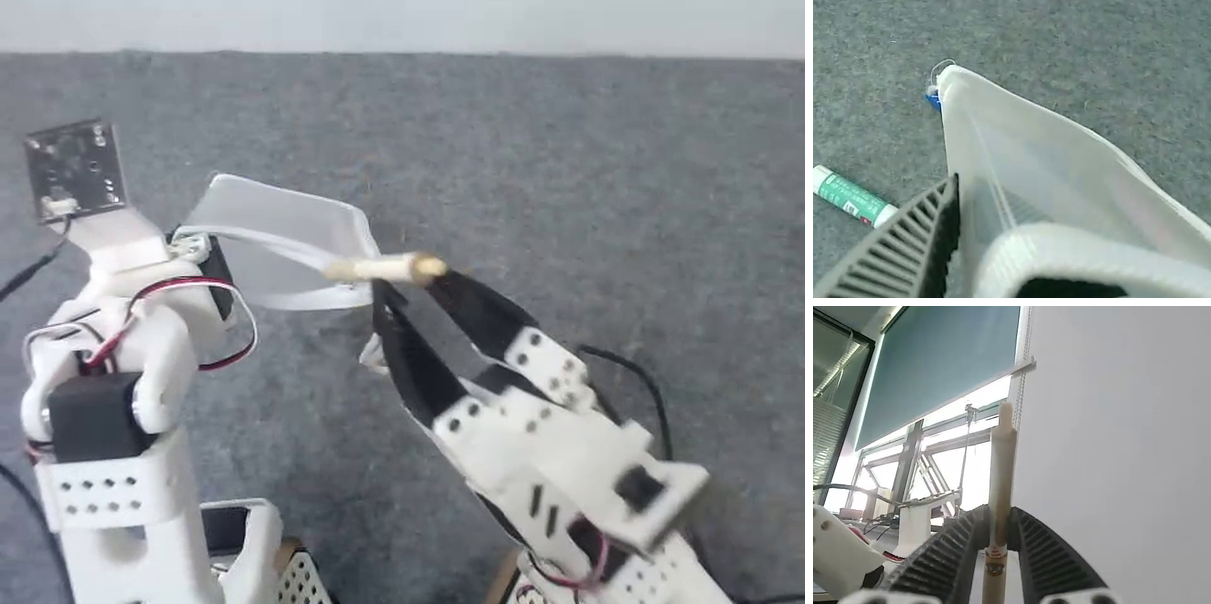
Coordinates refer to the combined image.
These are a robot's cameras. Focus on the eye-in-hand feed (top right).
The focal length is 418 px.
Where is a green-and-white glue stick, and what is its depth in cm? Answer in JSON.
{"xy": [851, 195], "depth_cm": 31.2}
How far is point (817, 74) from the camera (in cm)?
36.8
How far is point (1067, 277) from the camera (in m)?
0.093
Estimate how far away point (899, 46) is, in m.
0.394
